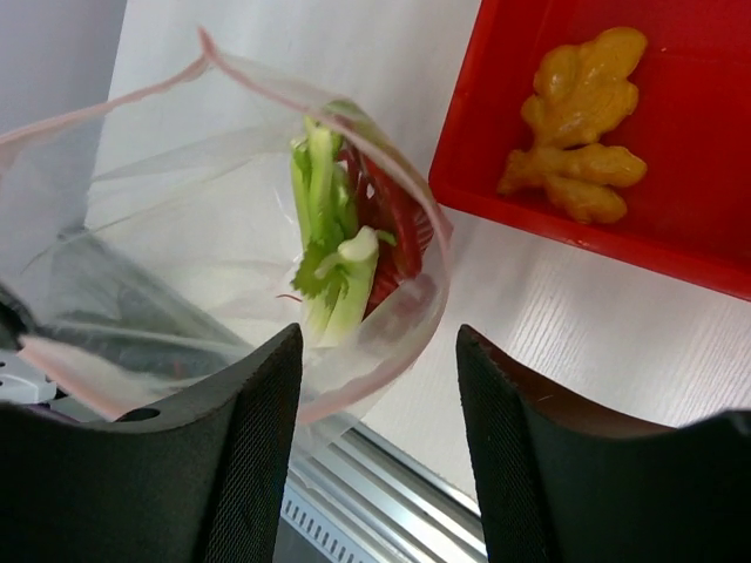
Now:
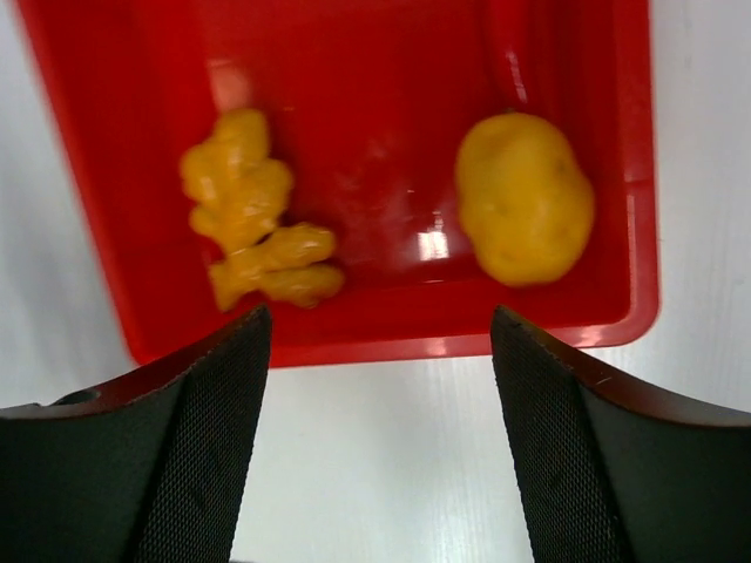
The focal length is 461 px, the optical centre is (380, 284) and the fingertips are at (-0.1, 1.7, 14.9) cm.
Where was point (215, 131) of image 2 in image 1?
[598, 38]
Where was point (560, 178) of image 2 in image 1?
out of view
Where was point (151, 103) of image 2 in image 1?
out of view
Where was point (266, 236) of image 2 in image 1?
[580, 145]
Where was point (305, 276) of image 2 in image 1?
[594, 192]
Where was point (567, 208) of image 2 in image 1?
out of view
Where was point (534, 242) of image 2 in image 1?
out of view
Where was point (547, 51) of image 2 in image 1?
out of view
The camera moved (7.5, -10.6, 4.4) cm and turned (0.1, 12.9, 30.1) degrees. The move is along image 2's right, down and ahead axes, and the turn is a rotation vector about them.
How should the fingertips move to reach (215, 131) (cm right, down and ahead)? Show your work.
In image 1: (598, 38)
Lens distortion: small
With the camera's turn undone = (598, 38) rotated by (-0.1, -12.9, -30.1) degrees = (345, 3)
Parallax in x = 345 - 215 = 130 px
Pixels from centre = 345 - 380 = -35 px
Depth = (focal length × move right - pixels from centre × move ahead) / parallax = (461 × 7.5 - (-35) × 4.4) / 130 = (3457.5 - (-154)) / 130 = 3611.5 / 130 = 27.8 cm
Right of the camera ≈ -10.1 cm
Down from the camera ≈ -9.3 cm
Offset = (right, down, depth) - fingertips = (-10.1, -9.3, 27.8) - (-0.1, 1.7, 14.9) = (-10.0, -11.0, 12.9) cm
Between the fingers? no
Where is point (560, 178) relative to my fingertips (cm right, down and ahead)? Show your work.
In image 1: out of view, so can't triangulate
Depth ≈ 21.4 cm
Right of the camera = (x - centre x) × depth / focal length = (560 - 380) × 21.4 / 461 = 8.4 cm
Down from the camera = (y - centre y) × depth / focal length = (178 - 284) × 21.4 / 461 = -4.9 cm
Offset = (right, down, depth) - fingertips = (8.4, -4.9, 21.4) - (-0.1, 1.7, 14.9) = (8.5, -6.6, 6.5) cm
Between the fingers? no
